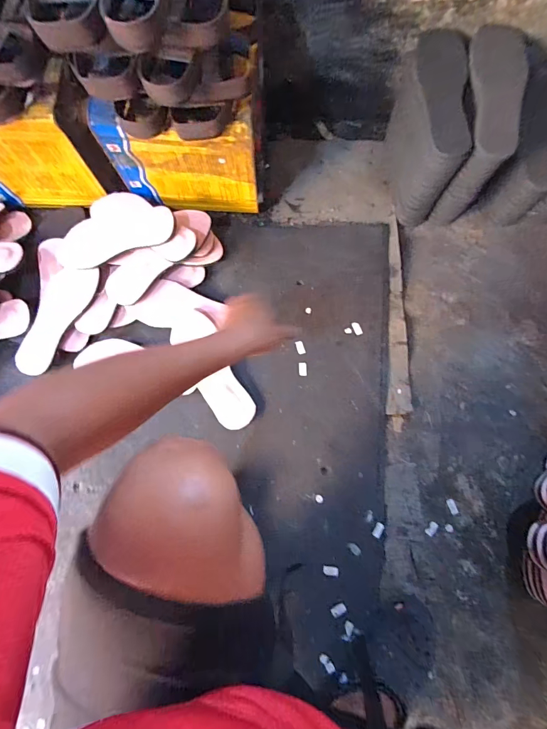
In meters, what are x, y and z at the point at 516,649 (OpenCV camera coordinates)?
(0.390, 0.456, 0.557)

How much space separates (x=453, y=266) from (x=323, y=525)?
58.5 cm

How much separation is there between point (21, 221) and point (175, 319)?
1.292ft

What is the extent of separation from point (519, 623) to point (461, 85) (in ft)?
3.039

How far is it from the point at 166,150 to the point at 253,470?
573 mm

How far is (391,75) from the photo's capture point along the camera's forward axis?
0.689 meters

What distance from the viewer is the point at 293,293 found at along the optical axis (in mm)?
713

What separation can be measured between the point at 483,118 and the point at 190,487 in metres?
0.735

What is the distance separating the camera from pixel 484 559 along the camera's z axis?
0.594 m

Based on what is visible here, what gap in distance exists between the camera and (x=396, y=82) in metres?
0.695

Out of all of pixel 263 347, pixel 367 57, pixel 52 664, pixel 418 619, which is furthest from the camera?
pixel 367 57

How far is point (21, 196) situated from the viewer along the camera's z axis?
0.724m

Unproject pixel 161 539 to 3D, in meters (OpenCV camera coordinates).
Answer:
(-0.081, 0.126, 0.250)

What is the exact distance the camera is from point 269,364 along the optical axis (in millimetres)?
672

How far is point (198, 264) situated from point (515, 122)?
604 mm

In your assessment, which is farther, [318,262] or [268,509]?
[318,262]

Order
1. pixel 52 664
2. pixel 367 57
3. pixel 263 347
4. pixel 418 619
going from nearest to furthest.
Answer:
pixel 52 664 < pixel 263 347 < pixel 418 619 < pixel 367 57

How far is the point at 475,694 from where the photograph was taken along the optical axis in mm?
546

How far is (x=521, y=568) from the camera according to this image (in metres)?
0.579

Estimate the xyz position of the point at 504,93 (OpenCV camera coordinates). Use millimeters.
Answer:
(396, -466, 596)

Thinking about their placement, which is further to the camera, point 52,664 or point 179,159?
point 179,159

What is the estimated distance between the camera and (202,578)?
0.249m
